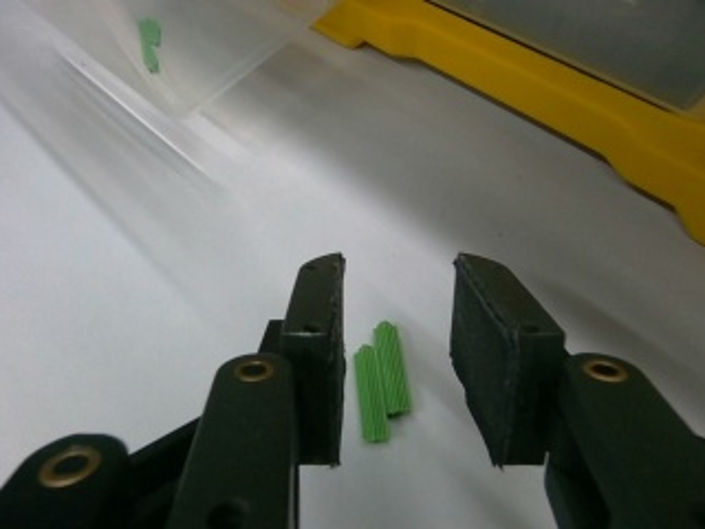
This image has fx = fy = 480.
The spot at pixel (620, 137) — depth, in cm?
The depth is 13.4 centimeters.

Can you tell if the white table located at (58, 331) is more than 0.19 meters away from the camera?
nope

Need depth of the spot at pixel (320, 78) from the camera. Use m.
It's 0.190 meters away.

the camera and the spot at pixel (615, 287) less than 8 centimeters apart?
nope

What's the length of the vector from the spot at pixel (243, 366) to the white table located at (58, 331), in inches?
Best guess: 4.1 inches.

